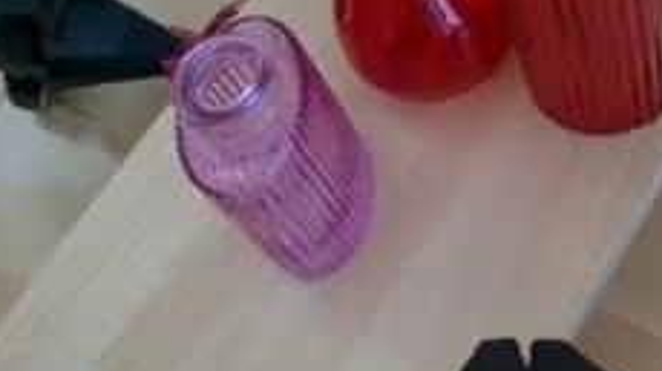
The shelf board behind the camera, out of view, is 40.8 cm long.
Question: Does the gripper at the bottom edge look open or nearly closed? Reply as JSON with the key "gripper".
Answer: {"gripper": "nearly closed"}

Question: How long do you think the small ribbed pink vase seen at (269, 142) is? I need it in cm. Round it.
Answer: 9

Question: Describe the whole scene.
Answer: A ribbed, see-through pinkish-purple glass vase stands on a pale wooden surface, with a rounded red object and a ribbed red one near the top right. A dark object with reddish parts reaches in from the top left, and two black tips show at the bottom edge.

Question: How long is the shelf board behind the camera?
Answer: The shelf board behind the camera is 40.8 cm long.

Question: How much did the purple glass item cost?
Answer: The photo can't show what it cost.

